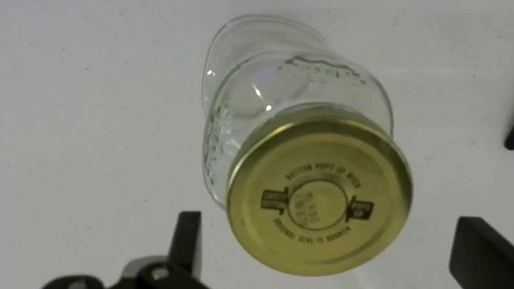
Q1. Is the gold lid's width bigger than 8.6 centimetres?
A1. nope

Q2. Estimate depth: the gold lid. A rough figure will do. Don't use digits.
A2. fifteen centimetres

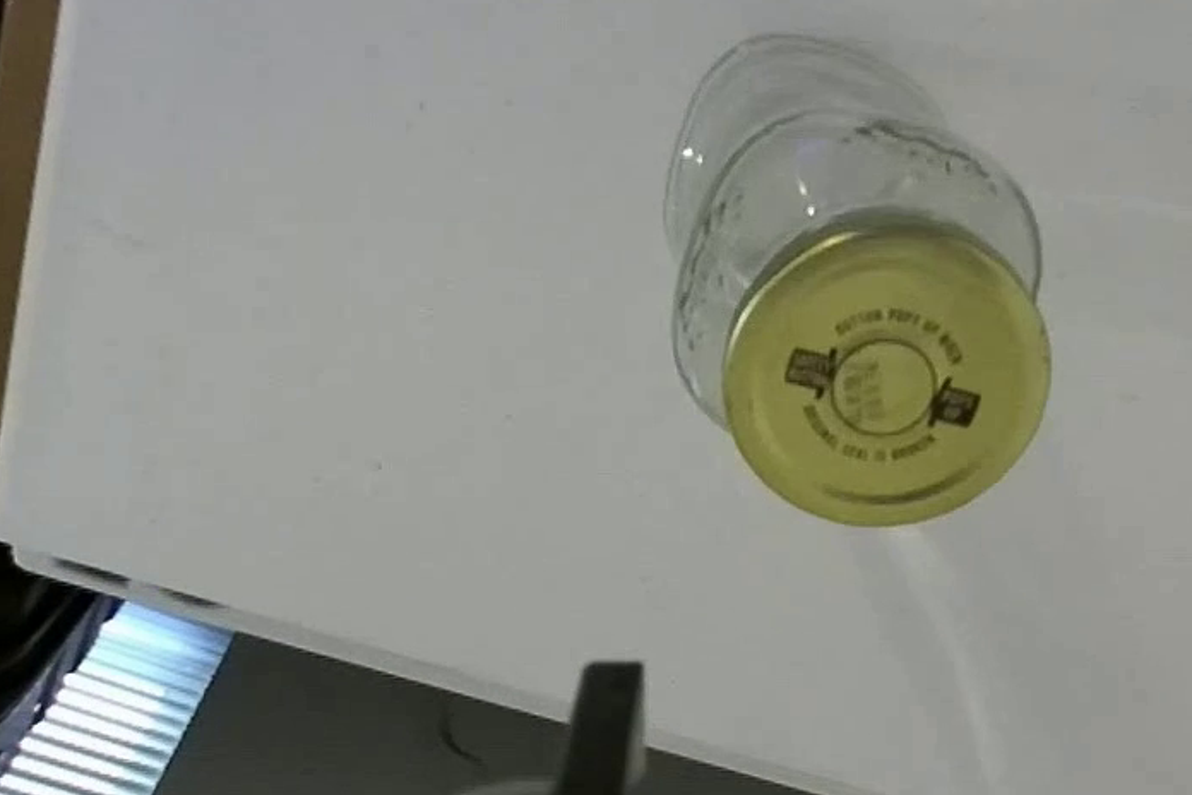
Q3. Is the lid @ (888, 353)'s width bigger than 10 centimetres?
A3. nope

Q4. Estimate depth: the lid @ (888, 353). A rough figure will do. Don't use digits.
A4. twenty-four centimetres

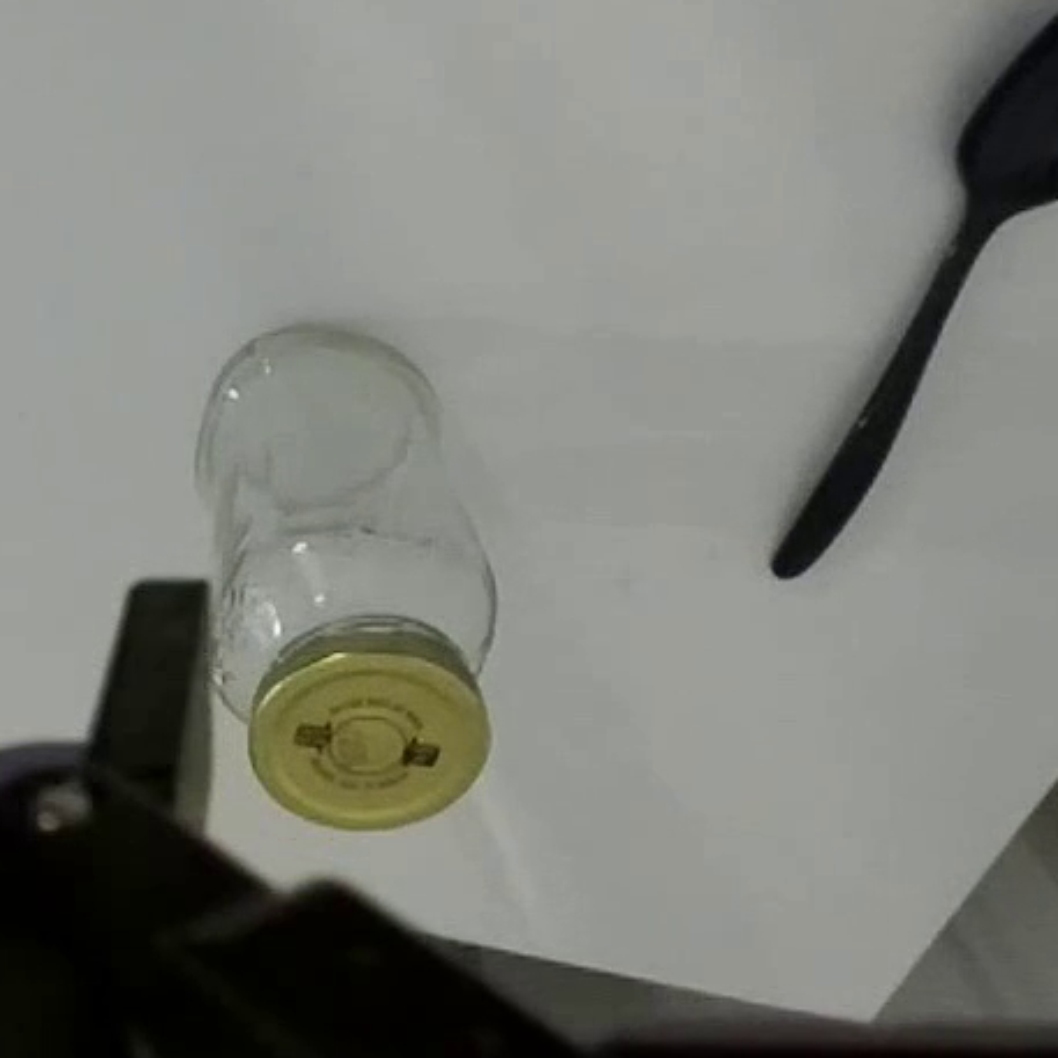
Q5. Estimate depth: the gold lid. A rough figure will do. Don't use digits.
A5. forty-five centimetres

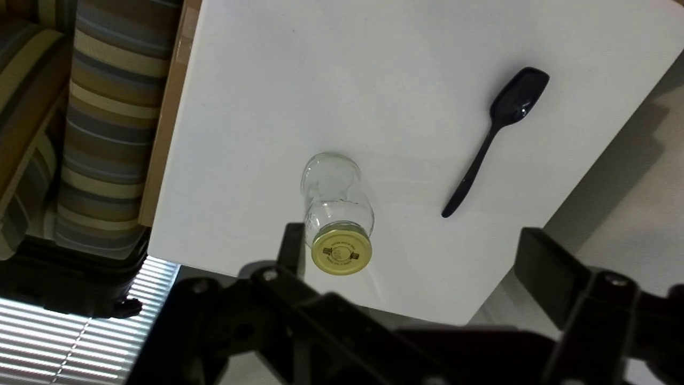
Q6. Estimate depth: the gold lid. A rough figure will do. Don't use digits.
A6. forty-one centimetres

